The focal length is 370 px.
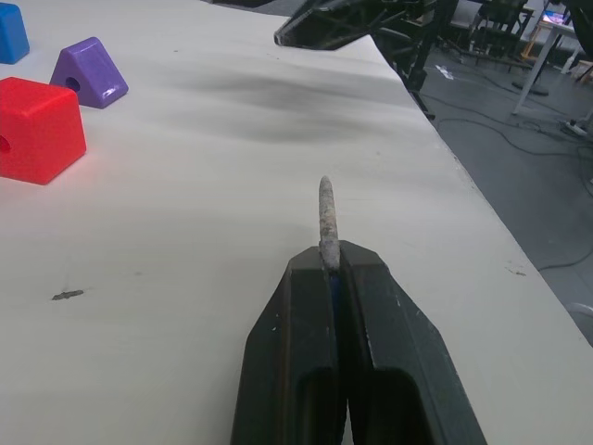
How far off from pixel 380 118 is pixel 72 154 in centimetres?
19.2

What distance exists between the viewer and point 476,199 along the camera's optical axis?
188 millimetres

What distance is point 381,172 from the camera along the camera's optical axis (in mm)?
194

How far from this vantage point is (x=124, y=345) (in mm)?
95

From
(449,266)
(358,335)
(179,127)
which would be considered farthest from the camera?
(179,127)

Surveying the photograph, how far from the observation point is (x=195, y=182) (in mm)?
158

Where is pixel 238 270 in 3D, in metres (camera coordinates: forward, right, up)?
(0.122, -0.019, -0.016)

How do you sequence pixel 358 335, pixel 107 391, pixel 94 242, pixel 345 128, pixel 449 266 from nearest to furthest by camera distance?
pixel 358 335 < pixel 107 391 < pixel 94 242 < pixel 449 266 < pixel 345 128

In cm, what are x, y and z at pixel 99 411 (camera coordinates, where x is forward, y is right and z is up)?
(8.2, -4.5, -4.3)

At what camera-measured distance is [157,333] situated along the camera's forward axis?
99 millimetres

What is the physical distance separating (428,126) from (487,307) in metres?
0.17

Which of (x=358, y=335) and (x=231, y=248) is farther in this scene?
(x=231, y=248)

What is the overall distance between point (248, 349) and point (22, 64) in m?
0.27

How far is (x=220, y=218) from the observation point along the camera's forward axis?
0.464 ft

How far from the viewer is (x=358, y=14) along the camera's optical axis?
0.17m

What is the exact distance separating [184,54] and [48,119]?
0.20 m

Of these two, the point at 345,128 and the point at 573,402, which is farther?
the point at 345,128

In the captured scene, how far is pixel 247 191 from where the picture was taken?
0.16 m

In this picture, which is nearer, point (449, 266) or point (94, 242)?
point (94, 242)

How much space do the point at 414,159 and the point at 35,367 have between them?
19.7 centimetres

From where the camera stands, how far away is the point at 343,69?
1.124ft

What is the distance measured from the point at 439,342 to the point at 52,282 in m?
0.11

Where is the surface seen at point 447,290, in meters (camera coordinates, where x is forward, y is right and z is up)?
(0.131, 0.054, -0.025)
